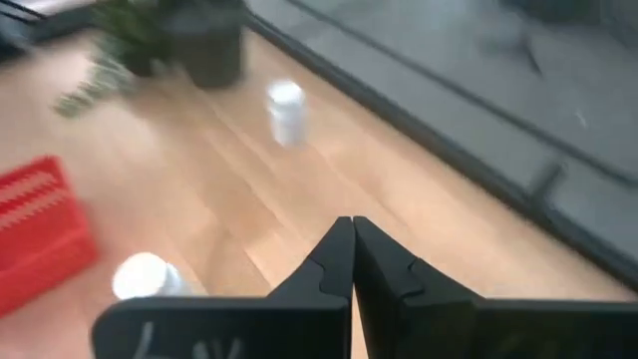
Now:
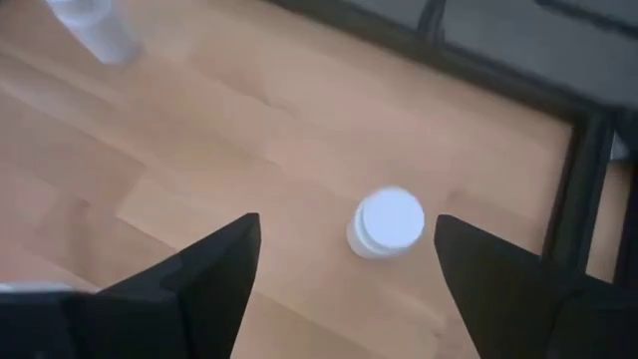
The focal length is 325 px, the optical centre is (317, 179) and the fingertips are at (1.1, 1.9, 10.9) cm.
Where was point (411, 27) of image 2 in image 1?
[522, 186]
